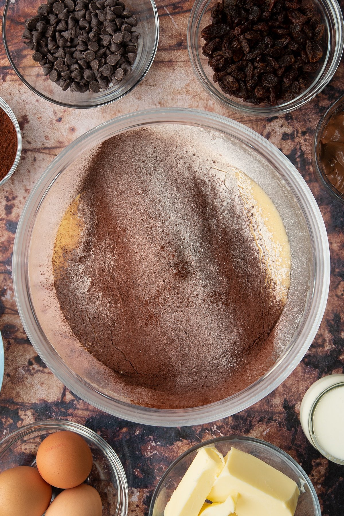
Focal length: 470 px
**How far away from the viewer does the glass bowl seen at x=255, y=167 sit?**
about 38.7cm

**How far into the scene is the brown egg seen at x=64, y=459, counting from the camera?**
about 35.2cm

**Depth estimate for the glass bowl rim seen at x=262, y=381, please.**
about 38.2cm

